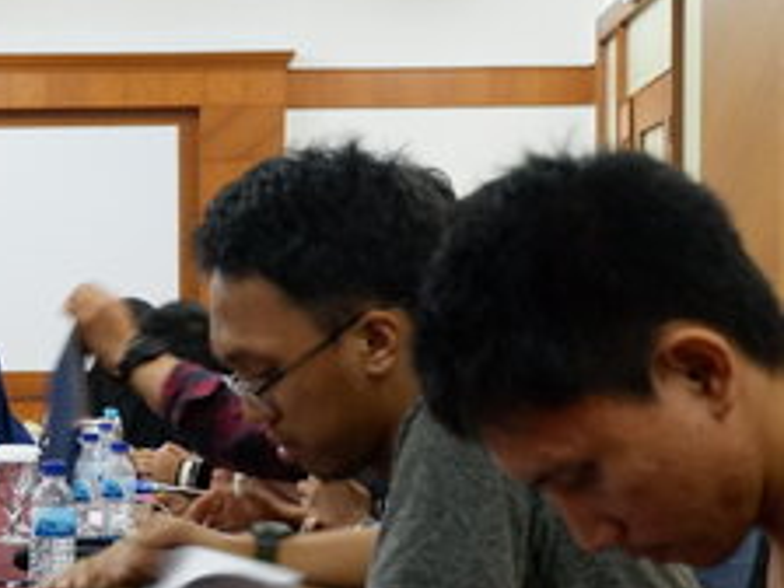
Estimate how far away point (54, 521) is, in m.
3.651
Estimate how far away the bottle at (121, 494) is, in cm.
469.0
